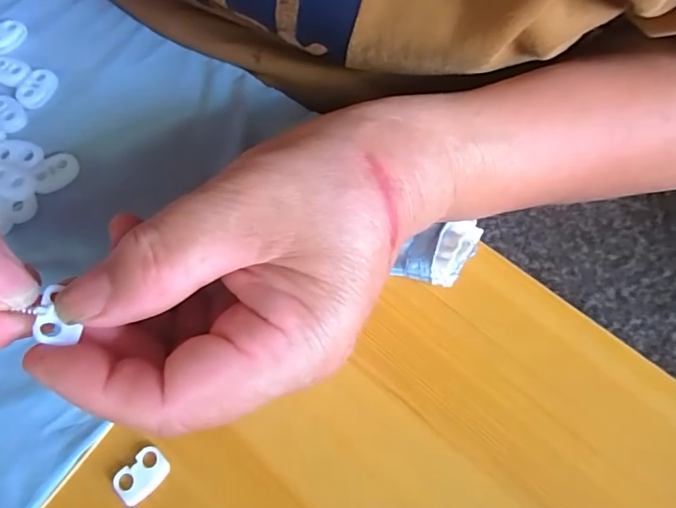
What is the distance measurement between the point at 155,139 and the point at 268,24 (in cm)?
7.2

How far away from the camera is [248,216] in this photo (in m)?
0.126

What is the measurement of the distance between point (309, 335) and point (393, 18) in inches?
4.24

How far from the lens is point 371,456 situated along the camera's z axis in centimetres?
17.4

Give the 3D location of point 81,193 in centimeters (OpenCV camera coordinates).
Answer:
(-11.0, -2.6, 19.9)

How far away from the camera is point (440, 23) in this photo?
0.533 feet

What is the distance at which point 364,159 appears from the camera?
5.40 inches

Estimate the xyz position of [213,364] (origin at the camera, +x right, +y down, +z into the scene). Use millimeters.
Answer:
(-30, 26, 117)

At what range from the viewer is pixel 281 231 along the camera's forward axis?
0.415ft

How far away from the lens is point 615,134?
19.6cm

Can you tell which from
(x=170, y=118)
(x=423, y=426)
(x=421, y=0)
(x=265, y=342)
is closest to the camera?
(x=265, y=342)

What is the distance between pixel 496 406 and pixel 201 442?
104 millimetres

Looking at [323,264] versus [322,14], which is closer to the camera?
[323,264]

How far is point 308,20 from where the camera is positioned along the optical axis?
0.173m

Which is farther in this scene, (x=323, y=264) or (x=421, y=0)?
(x=421, y=0)

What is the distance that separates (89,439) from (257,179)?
112 millimetres

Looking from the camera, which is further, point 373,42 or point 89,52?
point 89,52

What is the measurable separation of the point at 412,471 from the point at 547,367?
0.063 m

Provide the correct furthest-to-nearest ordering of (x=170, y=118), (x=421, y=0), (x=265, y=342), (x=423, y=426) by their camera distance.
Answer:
(x=170, y=118), (x=423, y=426), (x=421, y=0), (x=265, y=342)

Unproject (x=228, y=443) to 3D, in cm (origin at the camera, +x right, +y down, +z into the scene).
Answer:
(-3.9, 6.6, 17.1)

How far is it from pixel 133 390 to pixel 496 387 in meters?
0.129

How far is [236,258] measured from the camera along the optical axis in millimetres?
126

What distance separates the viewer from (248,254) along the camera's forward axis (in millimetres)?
126
